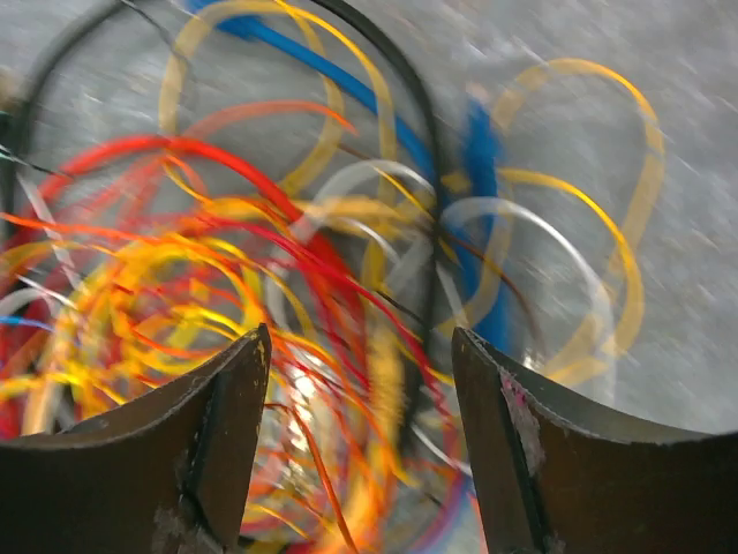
pixel (473, 162) distance from viewpoint:
6.6 in
pixel (396, 224) camera distance:
7.0 in
pixel (275, 341)-pixel (130, 23) closer to camera:
pixel (275, 341)
pixel (569, 112) depth estimate:
6.9 in
pixel (104, 486) camera depth:
2.2 in
pixel (604, 426) distance from viewpoint:
2.8 in
3D distance between pixel (104, 486) and pixel (130, 23):
9.1 in
